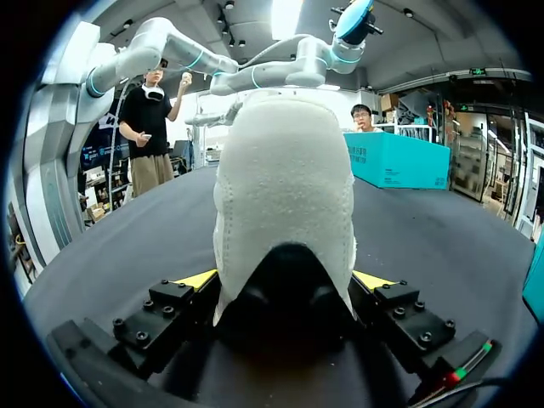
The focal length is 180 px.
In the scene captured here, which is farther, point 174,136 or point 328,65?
point 174,136

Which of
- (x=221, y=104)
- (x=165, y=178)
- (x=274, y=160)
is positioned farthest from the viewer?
(x=221, y=104)

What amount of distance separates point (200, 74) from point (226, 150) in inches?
222.57

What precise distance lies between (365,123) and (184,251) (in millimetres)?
1689

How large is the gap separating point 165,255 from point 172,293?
0.415ft

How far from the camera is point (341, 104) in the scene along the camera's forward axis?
429.5cm

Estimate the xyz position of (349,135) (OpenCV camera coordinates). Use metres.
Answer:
(0.215, -0.247, 0.536)

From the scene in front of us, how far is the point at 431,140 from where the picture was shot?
2.232 meters

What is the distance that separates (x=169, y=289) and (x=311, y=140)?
93 mm

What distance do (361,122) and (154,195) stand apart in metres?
1.635

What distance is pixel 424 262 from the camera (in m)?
0.136

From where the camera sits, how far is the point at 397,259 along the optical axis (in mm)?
148

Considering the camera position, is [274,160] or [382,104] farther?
[382,104]

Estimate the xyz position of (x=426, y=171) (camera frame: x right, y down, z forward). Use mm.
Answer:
(404, -109, 387)

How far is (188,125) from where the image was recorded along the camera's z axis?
168.8cm

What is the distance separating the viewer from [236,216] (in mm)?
73

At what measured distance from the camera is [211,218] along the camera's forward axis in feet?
0.807

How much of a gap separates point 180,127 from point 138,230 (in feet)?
16.775

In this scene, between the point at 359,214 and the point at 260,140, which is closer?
the point at 260,140

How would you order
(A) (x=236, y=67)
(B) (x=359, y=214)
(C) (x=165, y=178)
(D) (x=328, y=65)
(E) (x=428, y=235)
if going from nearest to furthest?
(E) (x=428, y=235)
(B) (x=359, y=214)
(D) (x=328, y=65)
(A) (x=236, y=67)
(C) (x=165, y=178)

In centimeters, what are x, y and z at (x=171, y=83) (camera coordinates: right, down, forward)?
(-337.5, -371.2, 347.9)

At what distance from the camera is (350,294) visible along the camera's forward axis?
9.3 centimetres

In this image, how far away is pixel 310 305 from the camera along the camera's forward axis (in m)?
0.068
